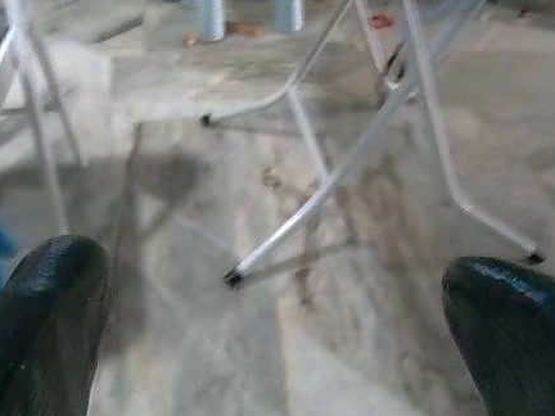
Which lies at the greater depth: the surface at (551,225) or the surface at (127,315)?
The surface at (551,225).
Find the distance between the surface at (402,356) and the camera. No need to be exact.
87 centimeters.
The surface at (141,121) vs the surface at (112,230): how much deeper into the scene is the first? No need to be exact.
27 centimeters.
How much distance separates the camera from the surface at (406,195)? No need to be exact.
114 centimeters.
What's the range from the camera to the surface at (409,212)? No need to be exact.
110 centimeters.
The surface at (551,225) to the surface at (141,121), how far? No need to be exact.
96 centimeters.
